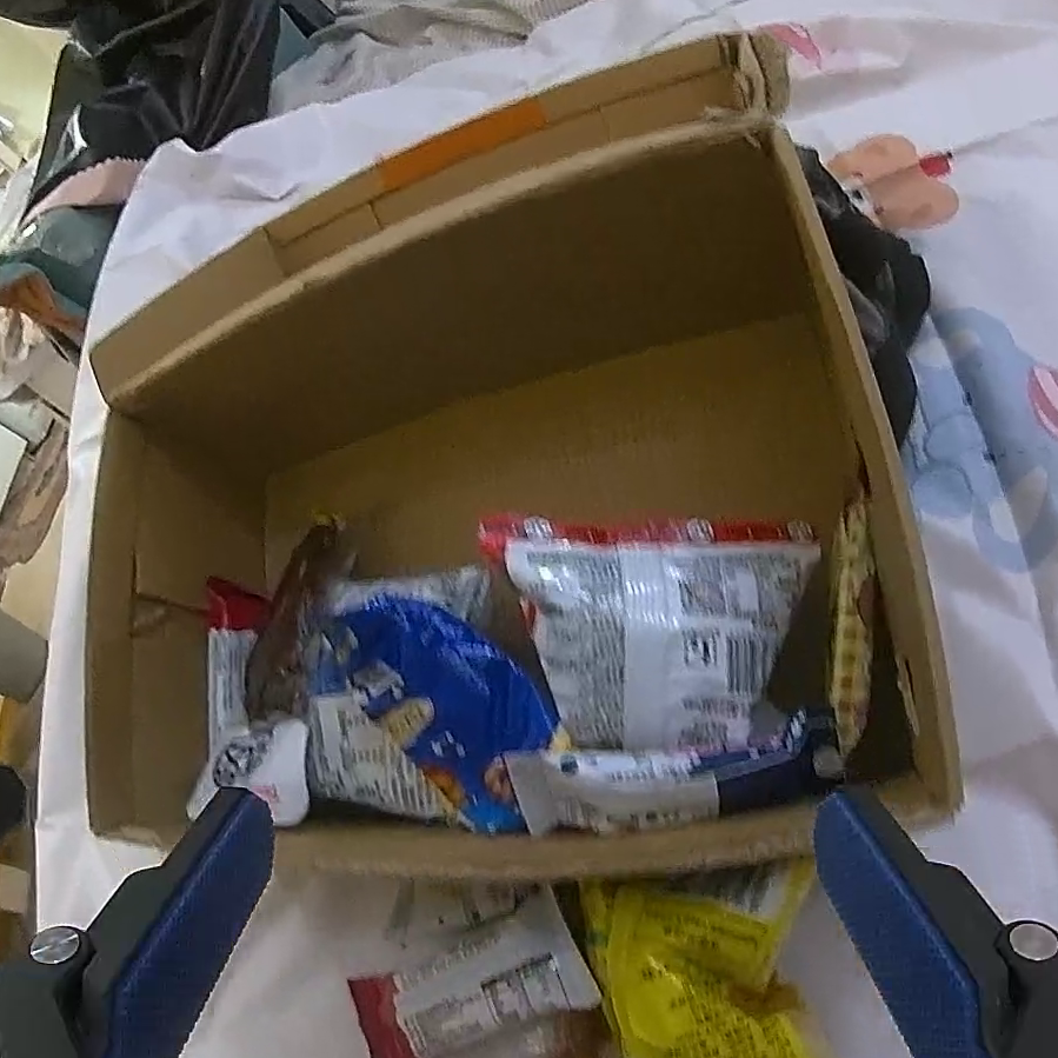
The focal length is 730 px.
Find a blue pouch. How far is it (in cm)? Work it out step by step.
Position in the image: (431, 680)
Endpoints: (400, 748), (505, 656)
Size in pixels = sqrt((505 - 400)**2 + (748 - 656)**2) = 140 px
Physical size ~ 4.1 cm
Depth = focal length * physical size / size in pixels = 730 * 4.1 / 140 = 21.4 cm
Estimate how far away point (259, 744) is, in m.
0.26
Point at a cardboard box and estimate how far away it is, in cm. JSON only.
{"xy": [581, 303], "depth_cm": 24.4}
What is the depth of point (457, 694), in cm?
20.2
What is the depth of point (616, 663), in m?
0.20
